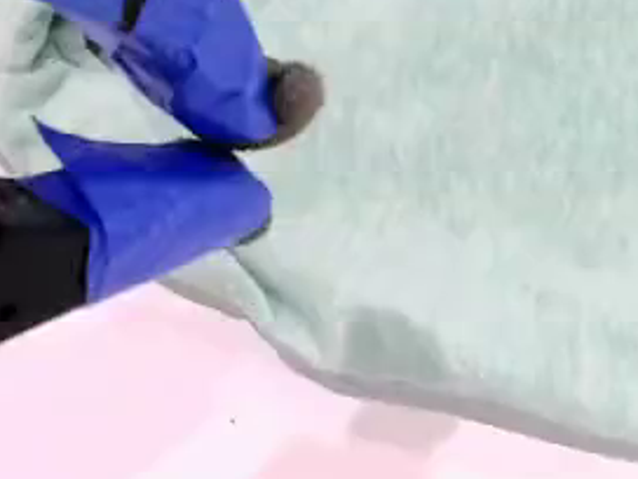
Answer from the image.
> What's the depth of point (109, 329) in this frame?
17.6 cm.
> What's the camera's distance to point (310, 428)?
15.1 cm.
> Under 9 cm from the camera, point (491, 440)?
No.
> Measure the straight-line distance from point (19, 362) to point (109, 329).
2.0 cm.
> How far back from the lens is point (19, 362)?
18.4 cm.
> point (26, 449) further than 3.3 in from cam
Yes.
